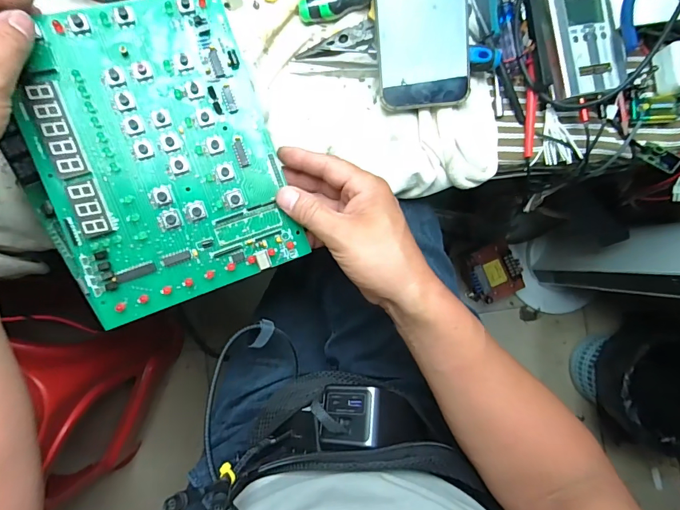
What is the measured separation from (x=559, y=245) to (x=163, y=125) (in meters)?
0.884

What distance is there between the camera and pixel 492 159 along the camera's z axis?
38.4 cm

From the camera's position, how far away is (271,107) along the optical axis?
0.374 m

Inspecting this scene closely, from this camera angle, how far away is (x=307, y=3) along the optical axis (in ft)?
1.181

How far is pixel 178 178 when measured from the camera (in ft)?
1.000

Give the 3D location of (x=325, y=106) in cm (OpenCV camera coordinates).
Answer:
(-1.4, -13.8, 37.5)

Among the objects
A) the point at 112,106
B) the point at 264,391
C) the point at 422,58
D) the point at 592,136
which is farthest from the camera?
the point at 264,391

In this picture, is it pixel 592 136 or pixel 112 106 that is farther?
pixel 592 136

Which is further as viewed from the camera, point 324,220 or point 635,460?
point 635,460

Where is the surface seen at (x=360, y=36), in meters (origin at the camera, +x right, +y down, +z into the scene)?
(0.019, -0.200, 0.368)

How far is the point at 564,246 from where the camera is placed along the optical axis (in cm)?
90.2

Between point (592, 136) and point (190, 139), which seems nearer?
point (190, 139)

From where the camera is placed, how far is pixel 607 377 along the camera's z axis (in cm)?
87.6

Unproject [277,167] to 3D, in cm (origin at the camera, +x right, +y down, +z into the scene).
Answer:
(-5.0, -7.0, 32.5)

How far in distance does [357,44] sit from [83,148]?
0.244 metres

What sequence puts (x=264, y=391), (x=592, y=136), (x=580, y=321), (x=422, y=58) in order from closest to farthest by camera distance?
(x=422, y=58) → (x=592, y=136) → (x=264, y=391) → (x=580, y=321)

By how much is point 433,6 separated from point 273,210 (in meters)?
0.220

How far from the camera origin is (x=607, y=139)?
40.5cm

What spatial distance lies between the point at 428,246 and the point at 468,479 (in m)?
0.212

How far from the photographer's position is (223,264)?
0.317 metres

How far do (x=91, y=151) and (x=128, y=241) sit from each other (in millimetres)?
67

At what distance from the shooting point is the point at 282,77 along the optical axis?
37.4 centimetres

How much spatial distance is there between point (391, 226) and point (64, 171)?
0.228 meters
